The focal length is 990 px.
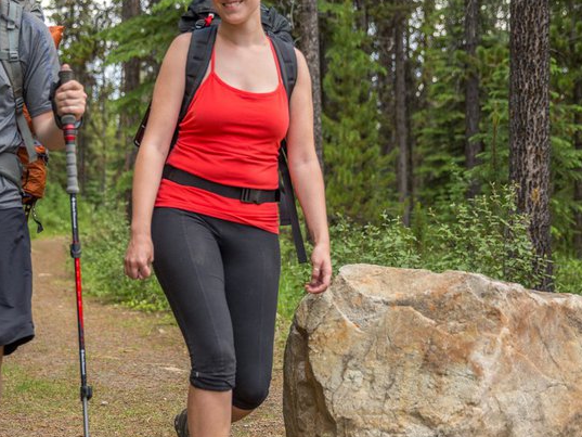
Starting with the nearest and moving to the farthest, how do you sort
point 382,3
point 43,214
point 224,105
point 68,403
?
point 224,105
point 68,403
point 382,3
point 43,214

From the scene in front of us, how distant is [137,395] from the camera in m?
7.92

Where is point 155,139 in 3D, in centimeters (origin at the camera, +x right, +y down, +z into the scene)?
(-59, -34, 425)

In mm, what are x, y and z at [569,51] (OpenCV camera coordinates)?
(4548, -2736, 16759)

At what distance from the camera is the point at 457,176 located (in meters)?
15.6

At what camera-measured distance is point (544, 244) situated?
1013 centimetres

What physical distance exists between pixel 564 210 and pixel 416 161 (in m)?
22.0

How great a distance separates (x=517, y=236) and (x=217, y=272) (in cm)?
513

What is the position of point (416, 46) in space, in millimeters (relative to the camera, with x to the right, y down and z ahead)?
(4368, -6031, 35264)

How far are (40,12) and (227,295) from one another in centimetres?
198

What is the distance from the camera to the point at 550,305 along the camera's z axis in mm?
4706

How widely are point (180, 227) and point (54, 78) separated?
3.23 ft

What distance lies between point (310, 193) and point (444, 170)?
21.3 meters

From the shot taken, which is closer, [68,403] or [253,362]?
[253,362]

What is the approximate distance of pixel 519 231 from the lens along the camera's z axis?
8.95m

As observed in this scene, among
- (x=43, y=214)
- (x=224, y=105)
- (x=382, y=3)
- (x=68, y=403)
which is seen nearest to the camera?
(x=224, y=105)

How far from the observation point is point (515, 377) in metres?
4.43

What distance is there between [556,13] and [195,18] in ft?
48.0

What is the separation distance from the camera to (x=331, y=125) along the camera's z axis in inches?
731

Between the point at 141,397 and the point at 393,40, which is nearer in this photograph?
the point at 141,397

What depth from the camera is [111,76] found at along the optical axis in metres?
32.9

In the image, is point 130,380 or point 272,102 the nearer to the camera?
point 272,102

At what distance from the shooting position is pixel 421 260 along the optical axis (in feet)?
35.4
